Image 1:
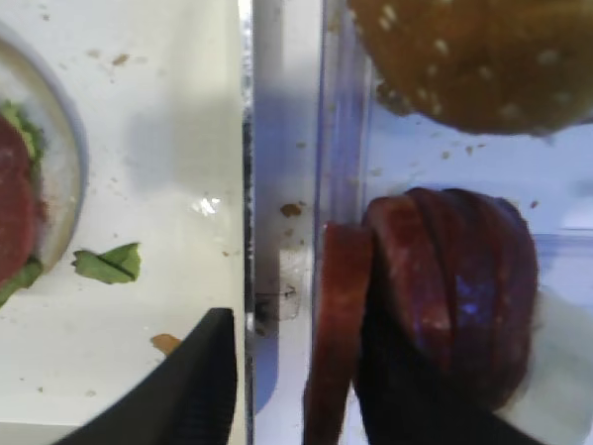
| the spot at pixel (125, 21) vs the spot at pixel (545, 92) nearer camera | The spot at pixel (545, 92) |
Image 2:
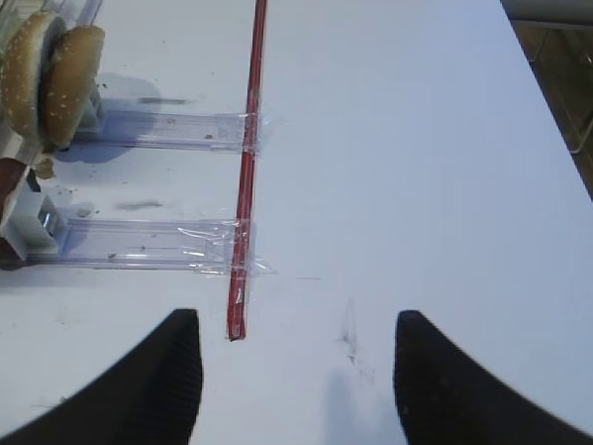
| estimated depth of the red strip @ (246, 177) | 0.369 metres |
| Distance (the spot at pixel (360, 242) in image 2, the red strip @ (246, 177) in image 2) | 0.101 metres |
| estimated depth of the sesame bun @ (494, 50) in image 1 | 0.074 metres |
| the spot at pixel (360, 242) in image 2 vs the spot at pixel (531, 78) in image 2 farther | The spot at pixel (531, 78) in image 2 |
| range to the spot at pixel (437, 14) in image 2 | 0.513 metres |
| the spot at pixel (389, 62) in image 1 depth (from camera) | 0.097 metres |
